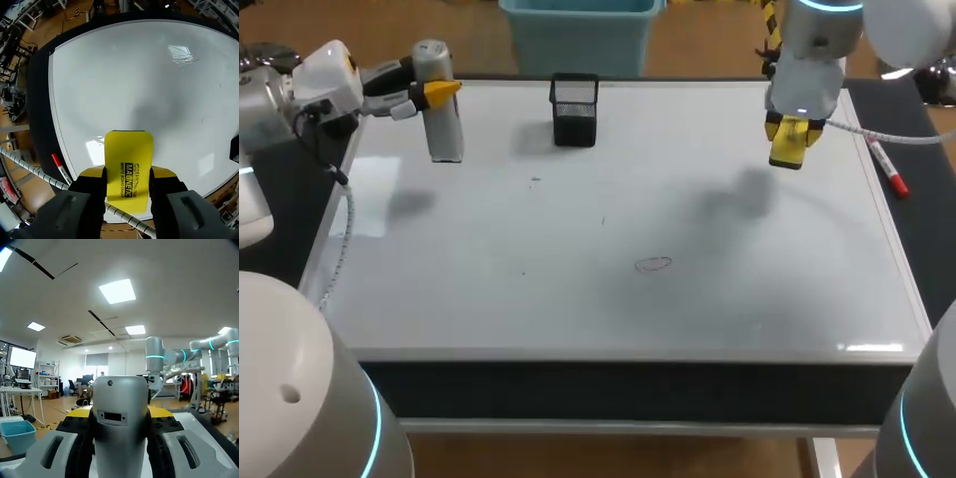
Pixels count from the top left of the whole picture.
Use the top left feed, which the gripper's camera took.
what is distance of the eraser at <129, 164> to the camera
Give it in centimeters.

9.1

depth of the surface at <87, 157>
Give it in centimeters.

21.9

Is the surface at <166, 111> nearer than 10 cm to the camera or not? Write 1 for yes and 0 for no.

0

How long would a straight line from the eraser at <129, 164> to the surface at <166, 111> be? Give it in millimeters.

149

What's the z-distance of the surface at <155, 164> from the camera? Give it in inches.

8.0

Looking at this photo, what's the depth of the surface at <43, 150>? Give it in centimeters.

24.0

